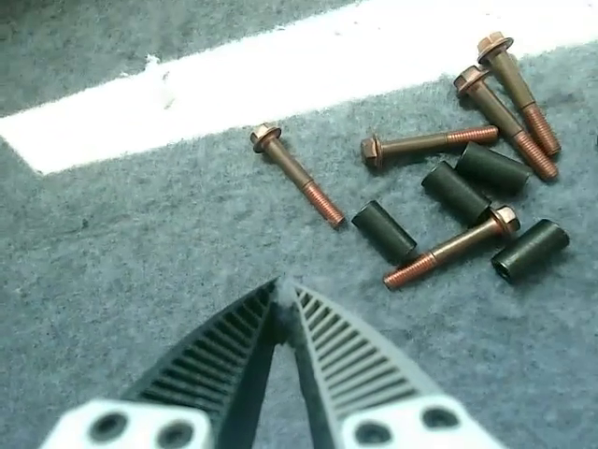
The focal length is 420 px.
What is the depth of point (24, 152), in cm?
29.0
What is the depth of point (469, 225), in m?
0.227
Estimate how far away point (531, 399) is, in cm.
21.4
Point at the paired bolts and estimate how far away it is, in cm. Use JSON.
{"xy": [508, 122], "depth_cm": 23.1}
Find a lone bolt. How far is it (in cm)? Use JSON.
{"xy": [297, 174], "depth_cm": 24.5}
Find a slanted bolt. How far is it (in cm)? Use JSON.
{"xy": [454, 248], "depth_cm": 22.4}
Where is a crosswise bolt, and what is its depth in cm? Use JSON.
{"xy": [429, 144], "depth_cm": 23.7}
